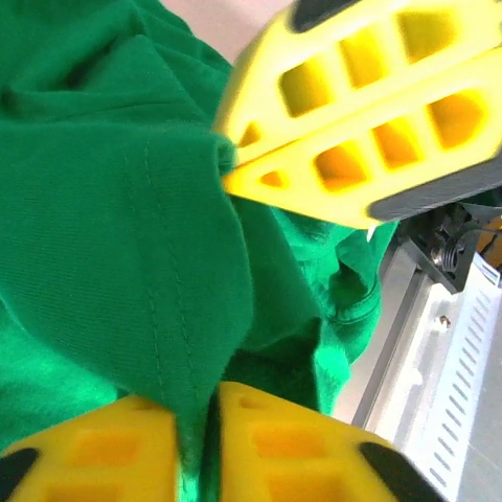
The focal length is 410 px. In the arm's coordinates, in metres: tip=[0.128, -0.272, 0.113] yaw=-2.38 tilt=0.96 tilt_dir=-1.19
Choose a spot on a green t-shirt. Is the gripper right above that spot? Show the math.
Green t-shirt: at (60, 258)
Going straight down, the gripper lands at: (92, 416)
Offset right in the picture ≈ -0.035 m
Offset up in the picture ≈ 0.029 m
Picture right, in the arm's axes = (cos(yaw), sin(yaw)) = (cos(-2.38), sin(-2.38)) = (-0.724, -0.690)
Picture up, in the arm's axes = (-sin(yaw), cos(yaw)) = (0.690, -0.724)
Move = offset right × picture right + offset up × picture up = -0.035 × (-0.724, -0.690) + 0.029 × (0.690, -0.724) = (0.045, 0.003) m
Target = tip + move = (0.128, -0.272) + (0.045, 0.003) = (0.173, -0.269) m
Length of the move = √(0.045² + 0.003²) = 0.045 m
Lined up (within 0.02 m)? 0.045 ≥ 0.02, so no
